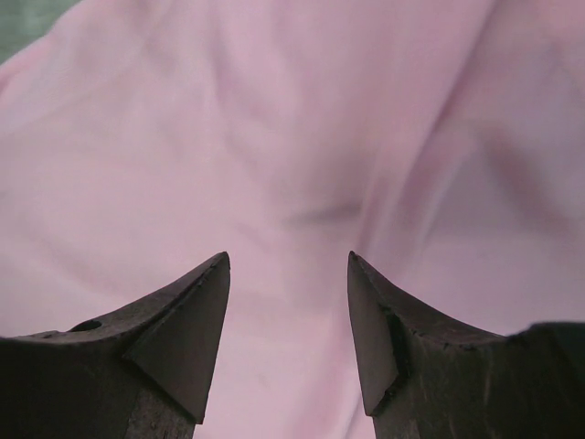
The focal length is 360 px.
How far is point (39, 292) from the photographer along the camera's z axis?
22.7cm

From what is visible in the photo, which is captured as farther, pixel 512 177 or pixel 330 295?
pixel 330 295

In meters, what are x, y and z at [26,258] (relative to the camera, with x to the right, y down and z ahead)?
(-0.170, 0.025, 0.221)

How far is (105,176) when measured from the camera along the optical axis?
0.20 m

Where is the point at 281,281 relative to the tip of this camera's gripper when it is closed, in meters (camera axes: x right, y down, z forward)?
(-0.005, 0.017, 0.055)

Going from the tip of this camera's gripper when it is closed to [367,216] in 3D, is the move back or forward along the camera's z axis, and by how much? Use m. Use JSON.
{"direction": "forward", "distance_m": 0.038}

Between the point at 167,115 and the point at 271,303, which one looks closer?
the point at 167,115

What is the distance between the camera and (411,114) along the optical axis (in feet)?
0.56

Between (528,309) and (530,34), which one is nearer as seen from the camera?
(530,34)

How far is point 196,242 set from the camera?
203 millimetres

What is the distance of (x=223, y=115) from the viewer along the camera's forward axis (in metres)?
0.18

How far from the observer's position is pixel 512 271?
18.6cm

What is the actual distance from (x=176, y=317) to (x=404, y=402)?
0.05 meters

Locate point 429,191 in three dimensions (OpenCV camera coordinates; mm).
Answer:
(65, -13, 180)

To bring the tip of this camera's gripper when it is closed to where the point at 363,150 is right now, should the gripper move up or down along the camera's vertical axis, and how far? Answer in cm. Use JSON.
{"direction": "up", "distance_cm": 5.2}

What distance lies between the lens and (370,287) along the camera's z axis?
102 millimetres

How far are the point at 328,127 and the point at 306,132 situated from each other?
0.036 feet

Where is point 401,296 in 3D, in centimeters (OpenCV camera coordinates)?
(2.8, 2.1, 9.7)

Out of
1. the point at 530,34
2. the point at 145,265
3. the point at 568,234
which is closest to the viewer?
the point at 530,34

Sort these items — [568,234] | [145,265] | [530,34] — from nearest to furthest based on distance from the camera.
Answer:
[530,34]
[568,234]
[145,265]

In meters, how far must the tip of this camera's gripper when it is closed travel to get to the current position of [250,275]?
0.06

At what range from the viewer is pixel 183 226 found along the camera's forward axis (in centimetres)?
20.1

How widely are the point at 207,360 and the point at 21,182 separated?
17.5cm

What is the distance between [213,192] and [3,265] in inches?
5.94

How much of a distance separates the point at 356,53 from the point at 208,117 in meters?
0.08

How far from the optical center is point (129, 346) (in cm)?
6.4

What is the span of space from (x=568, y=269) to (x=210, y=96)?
0.663 feet
